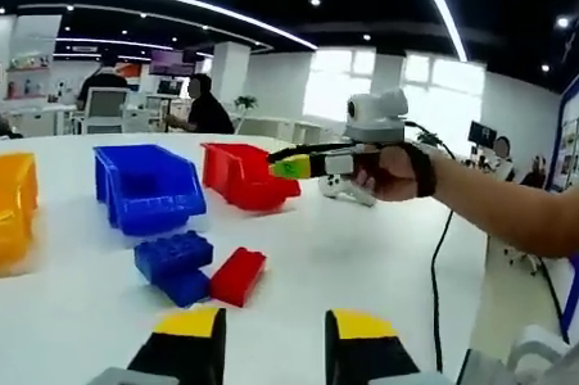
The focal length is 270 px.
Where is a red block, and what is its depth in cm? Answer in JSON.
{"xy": [238, 275], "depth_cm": 22.6}
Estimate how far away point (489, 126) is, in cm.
305.9
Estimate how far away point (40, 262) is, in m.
0.193
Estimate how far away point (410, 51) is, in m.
3.838
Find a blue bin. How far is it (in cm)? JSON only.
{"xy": [149, 188], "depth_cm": 40.9}
